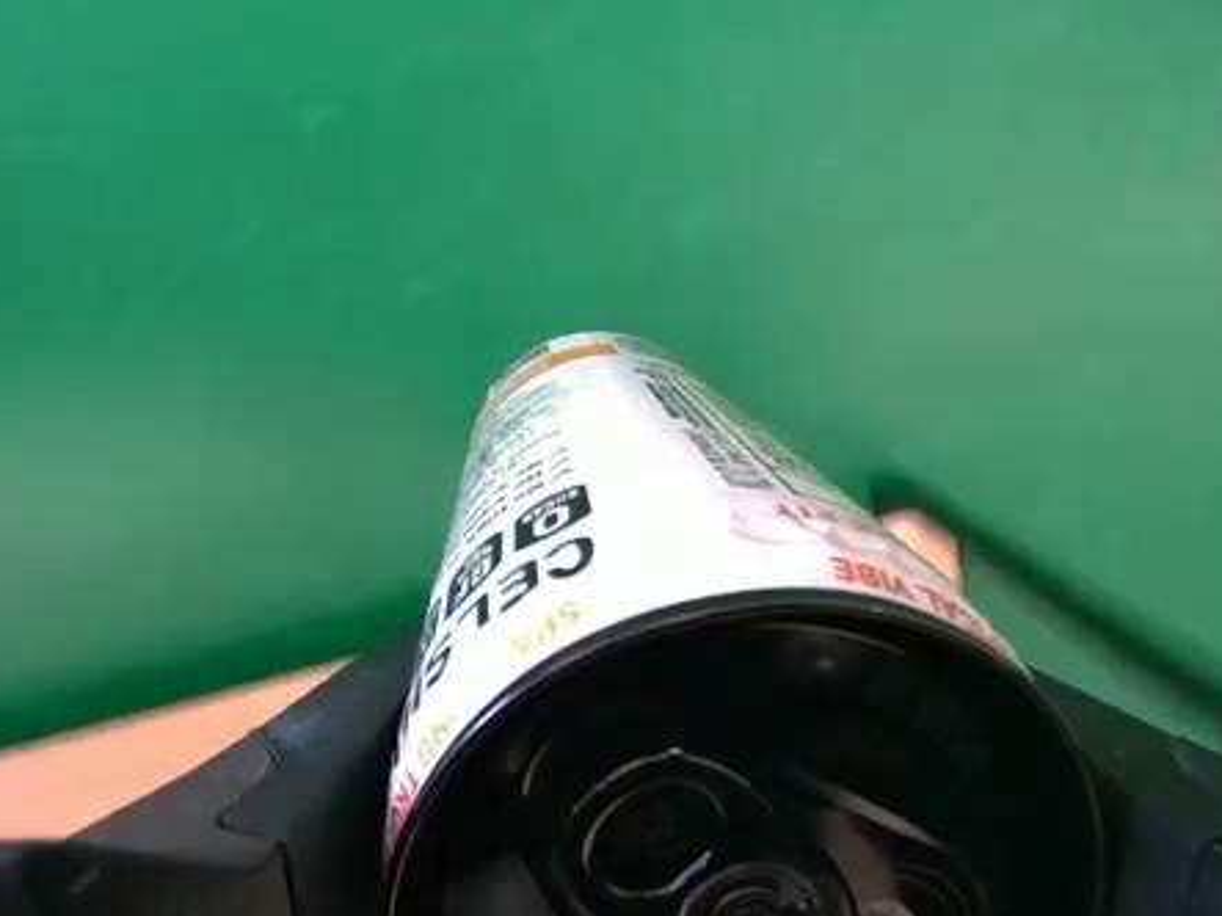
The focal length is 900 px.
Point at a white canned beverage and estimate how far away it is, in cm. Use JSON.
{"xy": [685, 619], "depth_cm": 6.5}
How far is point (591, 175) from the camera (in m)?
0.27
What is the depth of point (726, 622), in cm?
6.7
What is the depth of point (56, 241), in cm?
27.2
